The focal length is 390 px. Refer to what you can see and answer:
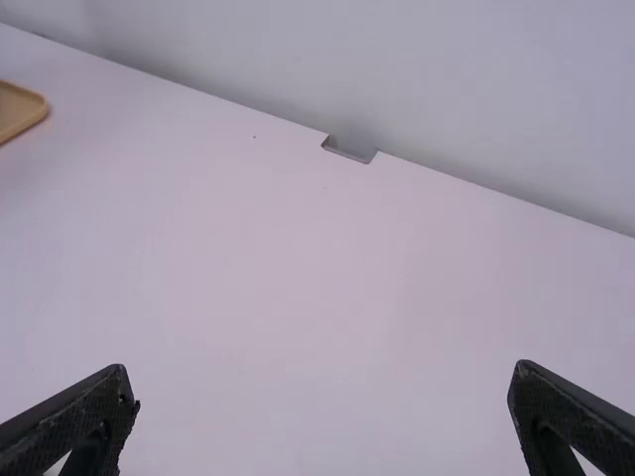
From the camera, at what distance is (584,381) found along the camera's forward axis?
11.97 inches

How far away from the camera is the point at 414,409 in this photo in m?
0.284

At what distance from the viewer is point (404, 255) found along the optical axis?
1.229 ft

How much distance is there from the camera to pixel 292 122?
506 millimetres

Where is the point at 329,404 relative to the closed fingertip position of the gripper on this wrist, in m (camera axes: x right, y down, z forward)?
(0.007, 0.083, 0.188)

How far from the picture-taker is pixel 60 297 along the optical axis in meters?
0.324

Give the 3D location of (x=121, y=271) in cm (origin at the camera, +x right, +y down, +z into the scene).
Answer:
(-17.5, 2.5, 34.4)

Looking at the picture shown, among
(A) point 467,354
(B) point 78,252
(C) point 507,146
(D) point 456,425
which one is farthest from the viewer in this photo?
(C) point 507,146

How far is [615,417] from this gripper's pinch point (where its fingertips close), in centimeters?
5.8

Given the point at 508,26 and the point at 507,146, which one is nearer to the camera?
the point at 508,26

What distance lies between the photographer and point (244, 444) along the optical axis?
262 mm

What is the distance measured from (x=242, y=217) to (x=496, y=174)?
0.979 ft

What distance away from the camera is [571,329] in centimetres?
33.3

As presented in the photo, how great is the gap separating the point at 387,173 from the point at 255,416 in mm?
298

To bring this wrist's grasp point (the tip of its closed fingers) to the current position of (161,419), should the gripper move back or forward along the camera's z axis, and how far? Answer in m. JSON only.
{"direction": "forward", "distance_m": 0.175}

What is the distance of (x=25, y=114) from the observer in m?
0.478

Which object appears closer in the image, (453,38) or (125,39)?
(453,38)

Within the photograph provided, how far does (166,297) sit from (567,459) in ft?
1.014

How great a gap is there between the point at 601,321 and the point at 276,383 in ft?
0.947

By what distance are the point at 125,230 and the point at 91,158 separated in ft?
0.419

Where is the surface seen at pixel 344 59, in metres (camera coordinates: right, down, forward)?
(0.030, -0.211, 0.445)

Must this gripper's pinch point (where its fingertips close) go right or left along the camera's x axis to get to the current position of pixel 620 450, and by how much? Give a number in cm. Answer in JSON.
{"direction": "right", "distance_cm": 4.7}

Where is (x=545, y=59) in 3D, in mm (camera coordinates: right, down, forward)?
(212, -172, 360)

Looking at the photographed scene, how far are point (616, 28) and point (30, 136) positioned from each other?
1.997 feet

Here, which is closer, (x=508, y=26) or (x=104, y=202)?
(x=508, y=26)

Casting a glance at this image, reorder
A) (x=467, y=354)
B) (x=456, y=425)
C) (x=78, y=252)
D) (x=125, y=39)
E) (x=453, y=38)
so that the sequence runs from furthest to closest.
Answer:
1. (x=125, y=39)
2. (x=453, y=38)
3. (x=78, y=252)
4. (x=467, y=354)
5. (x=456, y=425)

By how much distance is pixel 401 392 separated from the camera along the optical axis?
0.955 feet
